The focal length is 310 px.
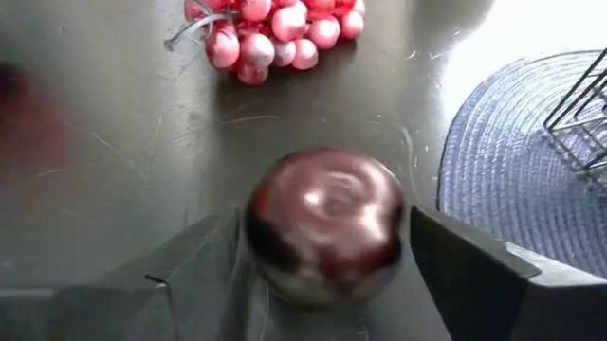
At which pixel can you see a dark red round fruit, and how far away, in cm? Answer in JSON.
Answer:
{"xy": [325, 223], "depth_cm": 9.4}

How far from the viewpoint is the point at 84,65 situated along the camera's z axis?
0.622 feet

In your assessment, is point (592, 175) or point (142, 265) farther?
point (592, 175)

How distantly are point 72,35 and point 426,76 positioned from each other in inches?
9.47

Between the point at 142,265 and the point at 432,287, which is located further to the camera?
the point at 432,287

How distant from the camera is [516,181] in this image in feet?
0.54

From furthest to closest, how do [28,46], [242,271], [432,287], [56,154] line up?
[28,46]
[56,154]
[242,271]
[432,287]

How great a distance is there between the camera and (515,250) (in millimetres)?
70

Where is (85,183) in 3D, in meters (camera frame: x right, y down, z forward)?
(-0.104, 0.007, 0.147)

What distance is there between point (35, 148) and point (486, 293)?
0.660 feet

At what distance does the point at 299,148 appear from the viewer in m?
0.17

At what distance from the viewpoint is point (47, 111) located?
0.553 ft

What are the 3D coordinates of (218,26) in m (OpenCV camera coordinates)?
(-0.043, -0.074, 0.160)

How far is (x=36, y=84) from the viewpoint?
0.18 m

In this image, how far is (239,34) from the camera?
16.3 centimetres

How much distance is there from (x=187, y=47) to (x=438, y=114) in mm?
170

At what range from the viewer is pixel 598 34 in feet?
0.84

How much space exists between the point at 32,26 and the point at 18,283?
180mm
